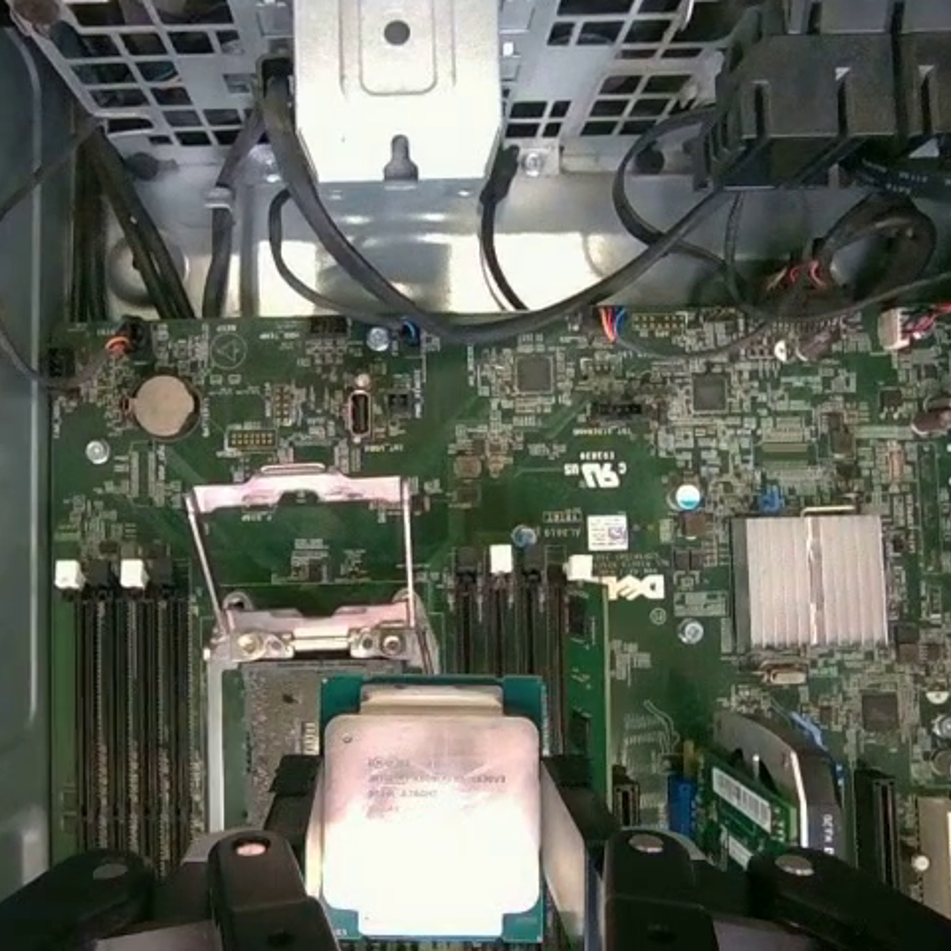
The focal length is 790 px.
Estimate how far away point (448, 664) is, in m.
0.26
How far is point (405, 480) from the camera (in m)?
0.25
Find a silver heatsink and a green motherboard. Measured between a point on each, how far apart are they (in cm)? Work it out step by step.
Silver heatsink: pixel (811, 575), depth ≈ 24.7 cm
Green motherboard: pixel (573, 454), depth ≈ 26.0 cm
Offset in the image plane ≈ 8.2 cm
Depth offset = 26.0 − 24.7 = 1.3 cm
Distance = √(offset in the image plane² + depth offset²) = √(8.2² + 1.3²) = 8.3 cm
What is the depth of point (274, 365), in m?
0.26
